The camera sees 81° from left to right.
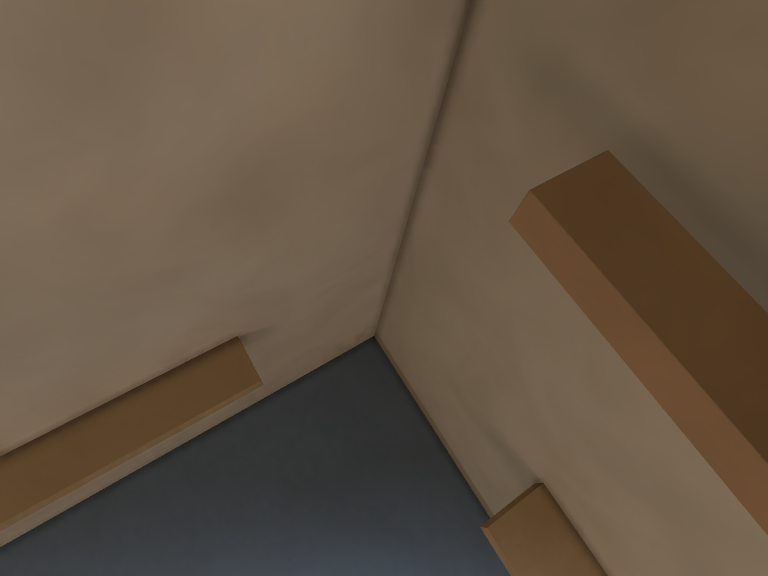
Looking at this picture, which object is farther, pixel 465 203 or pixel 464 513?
pixel 464 513

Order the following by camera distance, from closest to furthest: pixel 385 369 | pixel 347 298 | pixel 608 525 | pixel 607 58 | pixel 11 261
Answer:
pixel 607 58
pixel 11 261
pixel 608 525
pixel 347 298
pixel 385 369

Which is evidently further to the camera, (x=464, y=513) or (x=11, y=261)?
(x=464, y=513)

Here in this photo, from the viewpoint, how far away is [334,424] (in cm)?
224.6

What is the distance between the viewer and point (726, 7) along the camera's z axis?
0.494 meters

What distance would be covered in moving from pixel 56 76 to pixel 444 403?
1.736 metres

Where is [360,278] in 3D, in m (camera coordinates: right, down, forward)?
(-0.085, -0.034, 1.630)

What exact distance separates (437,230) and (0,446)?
130.8cm

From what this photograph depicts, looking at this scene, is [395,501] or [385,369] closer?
[395,501]

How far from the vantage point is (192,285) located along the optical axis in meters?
1.058

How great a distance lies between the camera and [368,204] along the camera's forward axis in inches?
47.55

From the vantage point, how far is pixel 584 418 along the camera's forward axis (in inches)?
42.91

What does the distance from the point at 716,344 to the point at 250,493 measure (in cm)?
206.9

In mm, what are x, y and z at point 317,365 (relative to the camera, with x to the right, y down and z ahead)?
(-343, 400, 2316)

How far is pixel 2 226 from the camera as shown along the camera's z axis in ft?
2.146

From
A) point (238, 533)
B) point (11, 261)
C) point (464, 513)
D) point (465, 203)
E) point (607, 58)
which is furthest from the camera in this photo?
point (464, 513)

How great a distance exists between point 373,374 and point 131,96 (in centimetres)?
193.3

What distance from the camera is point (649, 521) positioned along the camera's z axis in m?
1.054

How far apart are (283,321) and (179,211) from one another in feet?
2.541

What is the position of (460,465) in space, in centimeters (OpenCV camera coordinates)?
(37.0, 85.9, 217.3)

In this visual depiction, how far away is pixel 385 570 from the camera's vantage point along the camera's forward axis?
6.587ft

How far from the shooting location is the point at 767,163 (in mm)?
528

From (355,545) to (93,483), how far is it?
3.773ft
